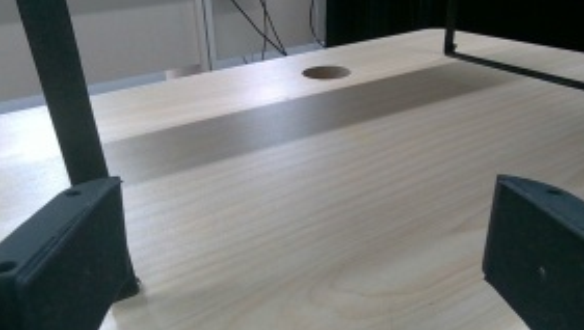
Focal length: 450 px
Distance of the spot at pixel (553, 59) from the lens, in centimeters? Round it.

Approximately 42 cm.

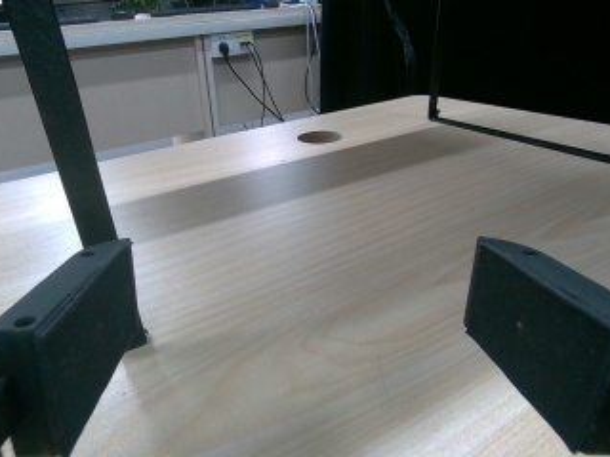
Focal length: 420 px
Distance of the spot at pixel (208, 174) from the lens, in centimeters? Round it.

Approximately 32 cm.

